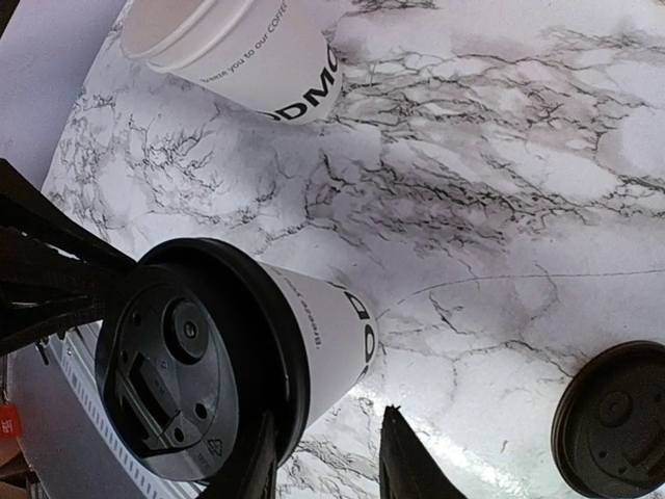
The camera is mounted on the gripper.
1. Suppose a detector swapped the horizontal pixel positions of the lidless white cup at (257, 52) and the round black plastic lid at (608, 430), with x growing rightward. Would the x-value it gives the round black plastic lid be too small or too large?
too small
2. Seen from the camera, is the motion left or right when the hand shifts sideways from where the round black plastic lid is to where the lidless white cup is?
left
